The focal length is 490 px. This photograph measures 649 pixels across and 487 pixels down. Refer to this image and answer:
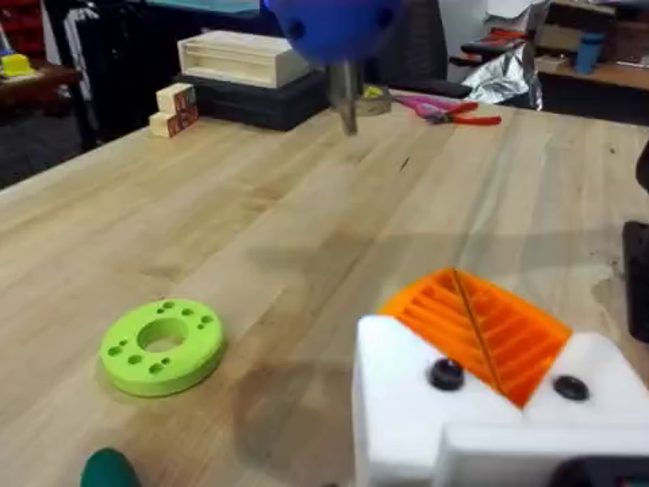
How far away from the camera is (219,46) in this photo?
2.619ft

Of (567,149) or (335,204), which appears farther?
(567,149)

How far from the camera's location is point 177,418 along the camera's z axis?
334 millimetres

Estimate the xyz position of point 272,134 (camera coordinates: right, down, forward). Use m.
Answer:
(-0.082, -0.172, 0.781)

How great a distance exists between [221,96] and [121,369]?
0.56 metres

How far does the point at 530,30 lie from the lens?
6.236ft

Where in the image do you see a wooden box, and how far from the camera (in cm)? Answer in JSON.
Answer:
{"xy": [245, 57], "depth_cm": 77.9}

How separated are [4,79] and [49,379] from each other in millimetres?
1329

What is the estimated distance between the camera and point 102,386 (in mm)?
357

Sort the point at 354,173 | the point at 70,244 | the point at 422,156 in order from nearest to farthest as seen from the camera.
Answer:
the point at 70,244 < the point at 354,173 < the point at 422,156

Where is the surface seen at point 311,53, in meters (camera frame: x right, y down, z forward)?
(-0.004, -0.053, 0.139)

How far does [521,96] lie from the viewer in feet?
4.97

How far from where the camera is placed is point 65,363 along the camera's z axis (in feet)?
1.23

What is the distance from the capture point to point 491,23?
2021 millimetres

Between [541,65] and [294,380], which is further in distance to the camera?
[541,65]

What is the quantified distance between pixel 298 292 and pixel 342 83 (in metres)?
0.32

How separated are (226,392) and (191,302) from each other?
3.47 inches

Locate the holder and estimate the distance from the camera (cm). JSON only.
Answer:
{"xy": [122, 365], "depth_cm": 34.8}

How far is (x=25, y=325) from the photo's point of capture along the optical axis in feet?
1.35
